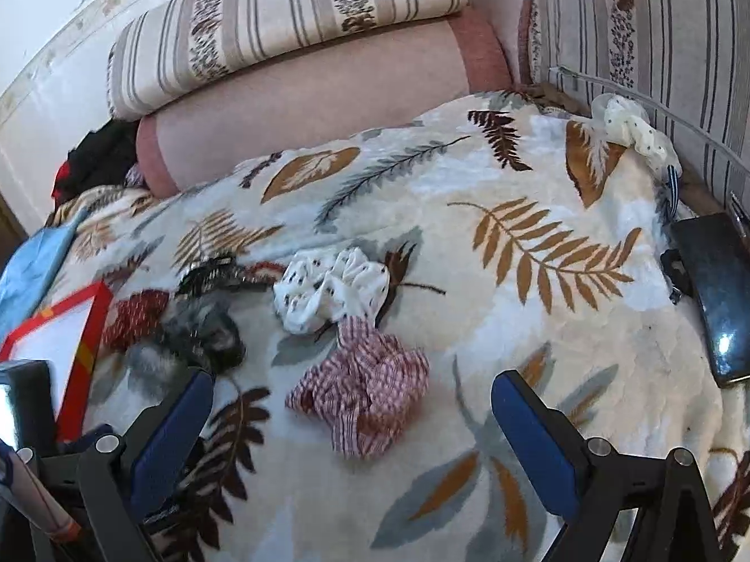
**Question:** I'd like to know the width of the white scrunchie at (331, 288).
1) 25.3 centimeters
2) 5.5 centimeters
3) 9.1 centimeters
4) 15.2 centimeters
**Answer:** 3

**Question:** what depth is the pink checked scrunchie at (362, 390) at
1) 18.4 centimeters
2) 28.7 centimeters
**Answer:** 1

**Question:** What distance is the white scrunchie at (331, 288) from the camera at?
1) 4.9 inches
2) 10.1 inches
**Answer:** 2

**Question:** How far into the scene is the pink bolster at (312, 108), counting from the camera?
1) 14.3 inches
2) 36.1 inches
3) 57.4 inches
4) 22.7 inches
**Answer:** 4

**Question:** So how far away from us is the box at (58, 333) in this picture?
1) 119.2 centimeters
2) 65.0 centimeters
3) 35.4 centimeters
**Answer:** 3

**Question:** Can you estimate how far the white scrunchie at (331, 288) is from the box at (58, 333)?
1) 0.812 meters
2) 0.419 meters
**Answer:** 2

